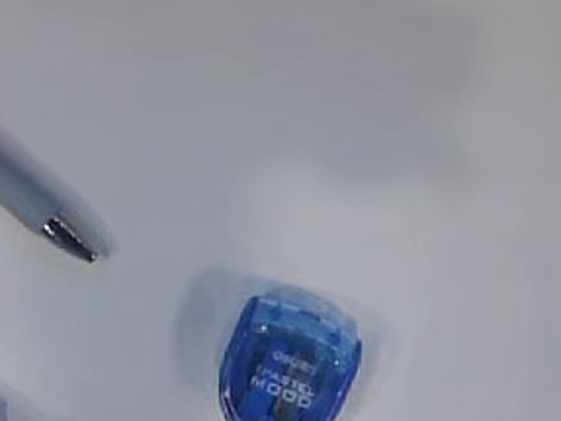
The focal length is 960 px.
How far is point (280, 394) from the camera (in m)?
0.267
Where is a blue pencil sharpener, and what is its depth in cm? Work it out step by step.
Pixel: (288, 371)
Edge pixels: (226, 342), (346, 399)
Size in pixels = sqrt((346 - 226)^2 + (399 - 342)^2) = 133 px
Physical size ≈ 3.7 cm
Depth = focal length * physical size / size in pixels = 960 * 3.7 / 133 = 26.7 cm
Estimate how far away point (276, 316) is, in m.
0.270
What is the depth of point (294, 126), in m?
0.278
